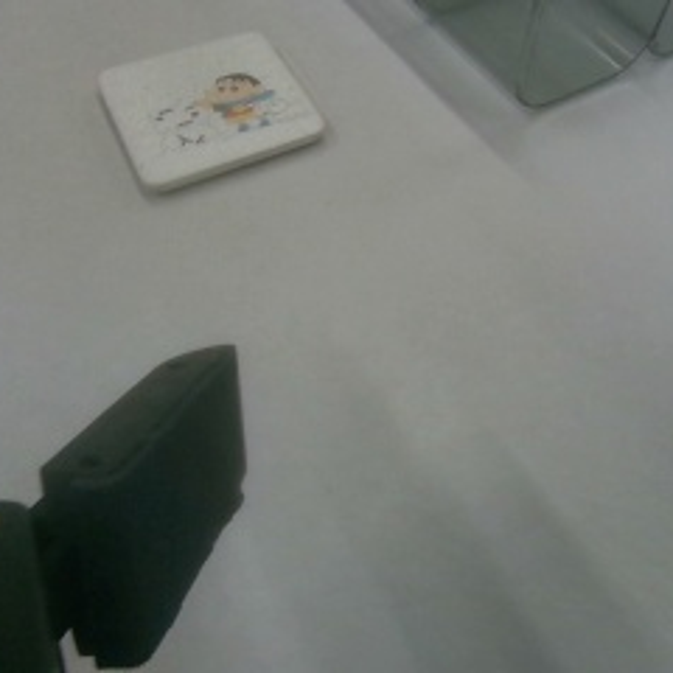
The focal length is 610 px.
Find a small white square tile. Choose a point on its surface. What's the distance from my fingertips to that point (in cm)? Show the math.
Where the fingertips would meet: pixel (465, 371), depth ≈ 11.2 cm
Small white square tile: pixel (208, 105), depth ≈ 19.7 cm
Forward = object depth − fingertip depth = 19.7 − 11.2 = 8.5 cm
Right of the fingertips ≈ -7.6 cm
Down from the fingertips ≈ -8.1 cm
Distance = √(forward² + right² + down²) = √(8.5² + (-7.6)² + (-8.1)²) = 14.0 cm
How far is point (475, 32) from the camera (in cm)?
22.5
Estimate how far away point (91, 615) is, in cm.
6.4
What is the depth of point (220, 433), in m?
0.085
